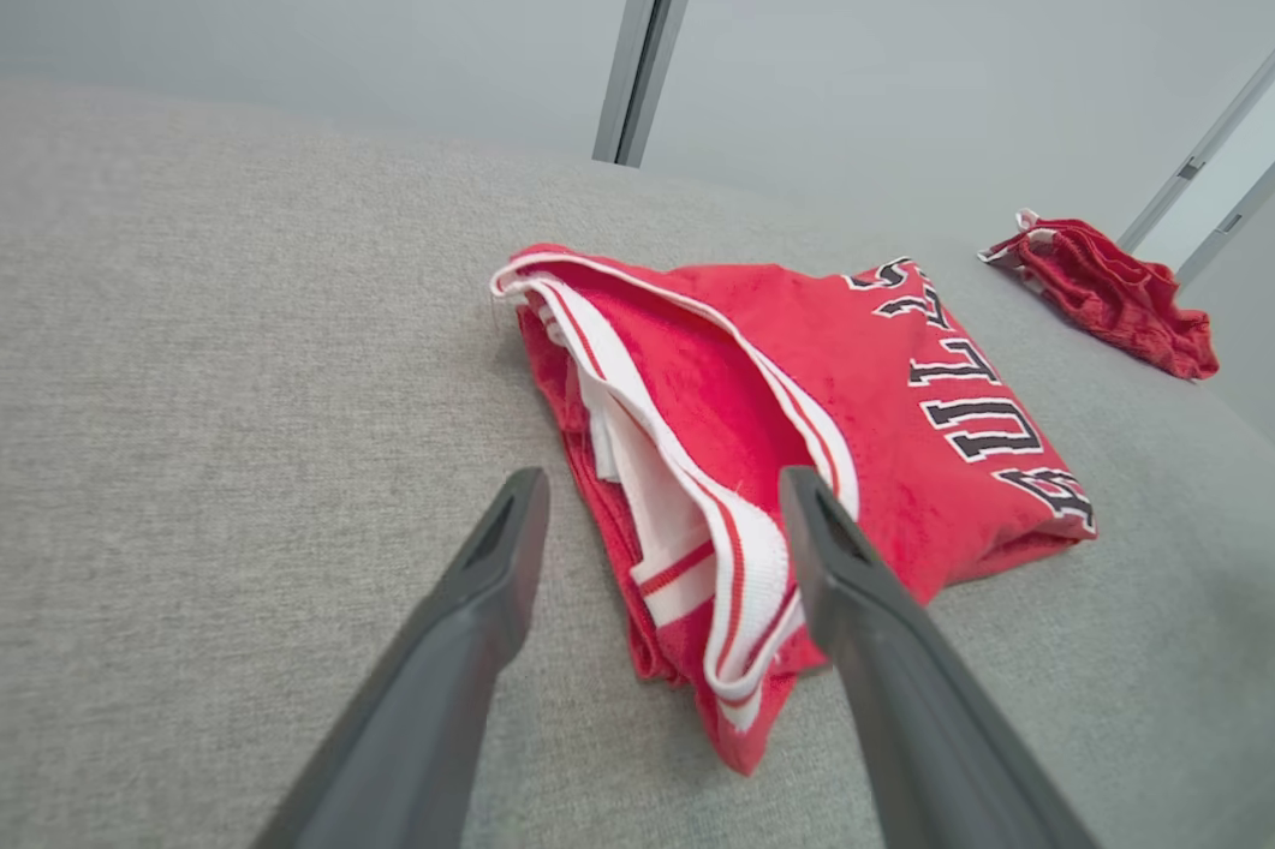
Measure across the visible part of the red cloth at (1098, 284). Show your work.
Actual span ~ 19.0 cm
Edges: (1011, 237), (1210, 344)
Span in the image = sqrt((1210 - 1011)**2 + (344 - 237)**2) = 226 px
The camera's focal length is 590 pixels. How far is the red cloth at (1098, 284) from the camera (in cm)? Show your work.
Depth = focal length * actual span / span in the image = 590 * 19.0 / 226 = 49.6 cm
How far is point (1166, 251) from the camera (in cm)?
106.1
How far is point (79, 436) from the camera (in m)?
0.14
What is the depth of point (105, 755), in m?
0.11
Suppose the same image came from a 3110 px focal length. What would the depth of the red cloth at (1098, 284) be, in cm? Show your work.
Depth = focal length * actual span / span in the image = 3110 * 19.0 / 226 = 261.5 cm
